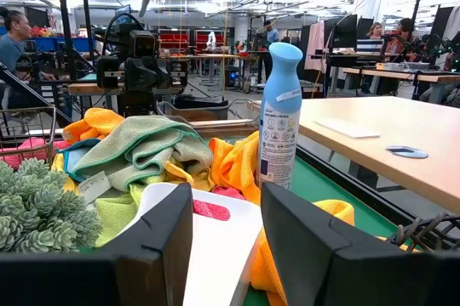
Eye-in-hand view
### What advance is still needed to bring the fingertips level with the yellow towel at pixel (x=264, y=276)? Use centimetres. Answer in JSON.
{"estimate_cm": 12.1}

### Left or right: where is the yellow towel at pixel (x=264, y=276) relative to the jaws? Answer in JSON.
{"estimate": "right"}

